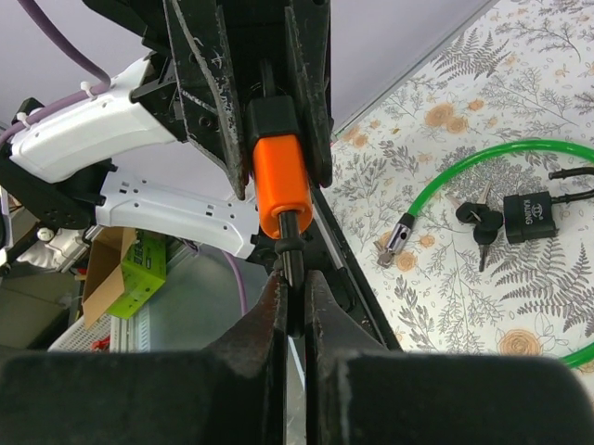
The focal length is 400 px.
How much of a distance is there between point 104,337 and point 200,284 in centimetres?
53.9

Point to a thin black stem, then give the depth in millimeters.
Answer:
(292,244), 132 millimeters

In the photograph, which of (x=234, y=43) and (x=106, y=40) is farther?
(x=106, y=40)

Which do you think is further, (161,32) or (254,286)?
(254,286)

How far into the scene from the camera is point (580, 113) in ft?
1.583

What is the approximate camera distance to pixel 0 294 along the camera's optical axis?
2501 millimetres

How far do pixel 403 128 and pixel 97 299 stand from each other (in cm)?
68.8

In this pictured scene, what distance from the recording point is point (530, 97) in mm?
536

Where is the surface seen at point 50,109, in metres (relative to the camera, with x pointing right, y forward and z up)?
(-0.235, 0.382, 0.107)

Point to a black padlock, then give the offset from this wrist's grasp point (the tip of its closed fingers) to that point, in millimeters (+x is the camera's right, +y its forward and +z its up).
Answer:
[536,215], offset (264, 288, 28)

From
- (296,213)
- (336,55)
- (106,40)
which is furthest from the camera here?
(336,55)

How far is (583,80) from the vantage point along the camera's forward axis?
0.499 meters

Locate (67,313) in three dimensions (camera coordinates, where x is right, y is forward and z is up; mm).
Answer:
(-1692, 2938, -674)

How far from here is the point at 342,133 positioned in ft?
2.501

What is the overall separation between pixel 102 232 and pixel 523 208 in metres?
0.922

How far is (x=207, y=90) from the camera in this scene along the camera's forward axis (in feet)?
0.624

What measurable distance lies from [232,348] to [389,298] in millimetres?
486

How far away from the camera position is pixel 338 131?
77.6cm

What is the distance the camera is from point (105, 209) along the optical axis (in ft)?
1.494
